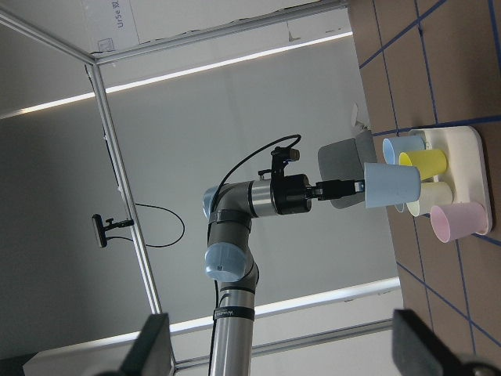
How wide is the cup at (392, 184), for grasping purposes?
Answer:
I'd estimate 96 millimeters.
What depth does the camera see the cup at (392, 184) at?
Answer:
Its depth is about 646 millimeters.
